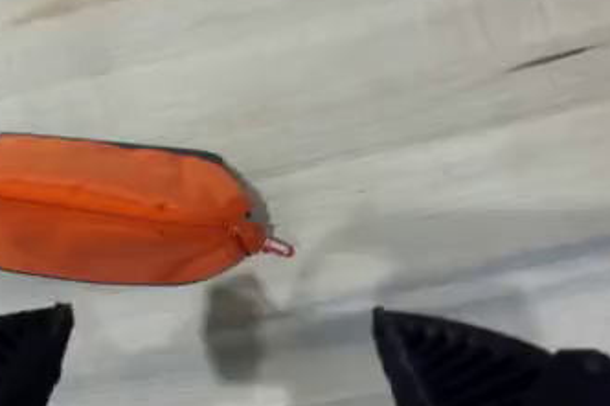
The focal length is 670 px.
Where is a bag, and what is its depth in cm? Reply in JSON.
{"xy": [46, 206], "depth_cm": 35.4}
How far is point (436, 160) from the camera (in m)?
0.419
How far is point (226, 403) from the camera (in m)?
0.432
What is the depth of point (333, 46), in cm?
42.8
